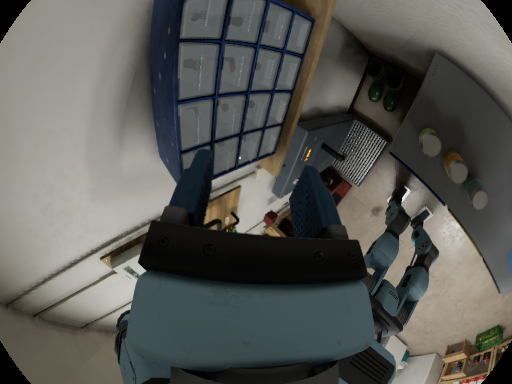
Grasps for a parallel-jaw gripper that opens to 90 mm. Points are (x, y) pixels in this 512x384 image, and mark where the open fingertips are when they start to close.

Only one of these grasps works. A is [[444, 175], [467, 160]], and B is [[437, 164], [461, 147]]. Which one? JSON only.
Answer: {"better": "A", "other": "slips"}

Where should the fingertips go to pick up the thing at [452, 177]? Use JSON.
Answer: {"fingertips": [[445, 177], [466, 159]]}

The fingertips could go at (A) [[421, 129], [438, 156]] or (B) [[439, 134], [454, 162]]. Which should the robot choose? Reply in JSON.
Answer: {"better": "A", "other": "finger_hits_object"}

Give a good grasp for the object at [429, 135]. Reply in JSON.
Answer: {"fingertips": [[418, 150], [441, 135]]}

